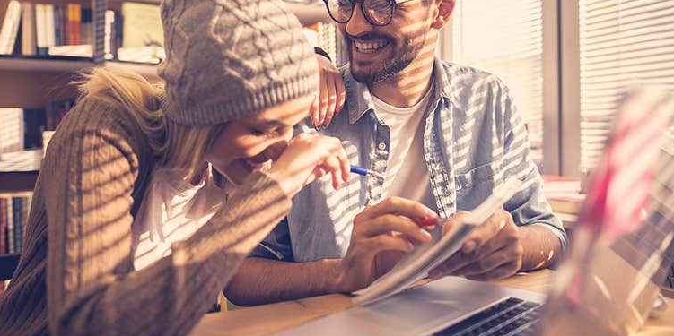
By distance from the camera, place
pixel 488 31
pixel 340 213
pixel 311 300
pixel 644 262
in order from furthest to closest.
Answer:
pixel 488 31
pixel 340 213
pixel 311 300
pixel 644 262

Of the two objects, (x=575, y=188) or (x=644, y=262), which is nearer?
(x=644, y=262)

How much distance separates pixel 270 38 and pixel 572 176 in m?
1.63

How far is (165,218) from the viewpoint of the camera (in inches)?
40.1

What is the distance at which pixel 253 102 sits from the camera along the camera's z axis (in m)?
0.85

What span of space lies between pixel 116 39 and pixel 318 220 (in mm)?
1555

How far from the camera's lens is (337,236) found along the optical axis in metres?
1.21

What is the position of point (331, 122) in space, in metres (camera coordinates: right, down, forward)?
(-0.01, -0.12, 1.30)

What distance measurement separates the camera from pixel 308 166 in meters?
0.84

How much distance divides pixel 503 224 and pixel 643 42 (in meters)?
1.36

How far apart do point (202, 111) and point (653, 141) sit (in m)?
0.66

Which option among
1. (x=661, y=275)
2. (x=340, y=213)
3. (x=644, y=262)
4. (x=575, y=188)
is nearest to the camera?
(x=644, y=262)

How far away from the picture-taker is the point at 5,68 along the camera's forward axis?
2260 millimetres

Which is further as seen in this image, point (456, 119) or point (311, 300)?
point (456, 119)

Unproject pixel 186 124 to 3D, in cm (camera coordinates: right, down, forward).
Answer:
(-27, -8, 91)

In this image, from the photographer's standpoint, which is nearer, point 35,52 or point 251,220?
point 251,220

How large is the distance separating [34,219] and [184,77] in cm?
40

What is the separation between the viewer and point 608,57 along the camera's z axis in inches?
75.6

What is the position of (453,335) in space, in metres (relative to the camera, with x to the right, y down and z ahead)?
(0.14, 0.20, 0.61)

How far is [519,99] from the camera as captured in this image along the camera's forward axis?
7.53 ft

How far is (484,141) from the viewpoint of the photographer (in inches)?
53.0

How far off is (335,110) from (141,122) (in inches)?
19.7

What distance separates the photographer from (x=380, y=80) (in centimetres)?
133
